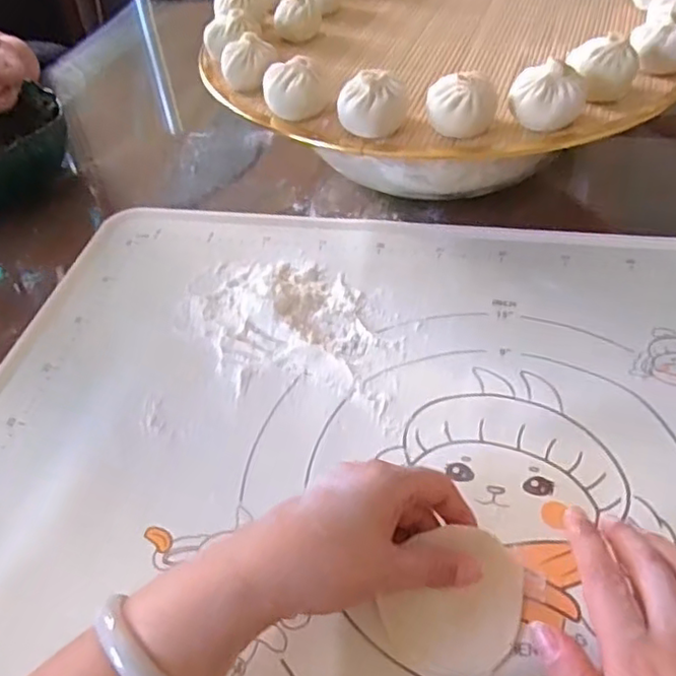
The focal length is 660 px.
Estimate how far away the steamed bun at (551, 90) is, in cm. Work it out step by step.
Opposite edges: (507, 95), (586, 95)
Actual span ~ 5.1 cm
Apparent span = 586 - 507 = 79 px
Depth = focal length * actual span / apparent span = 660 * 5.1 / 79 = 42.6 cm
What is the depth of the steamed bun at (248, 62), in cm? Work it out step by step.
Opposite edges: (260, 37), (230, 87)
Actual span ~ 4.4 cm
Apparent span = sqrt((260 - 230)**2 + (87 - 37)**2) = 58 px
Depth = focal length * actual span / apparent span = 660 * 4.4 / 58 = 50.1 cm
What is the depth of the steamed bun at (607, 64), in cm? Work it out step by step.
Opposite edges: (589, 39), (622, 98)
Actual span ~ 4.5 cm
Apparent span = sqrt((622 - 589)**2 + (98 - 39)**2) = 68 px
Depth = focal length * actual span / apparent span = 660 * 4.5 / 68 = 43.7 cm
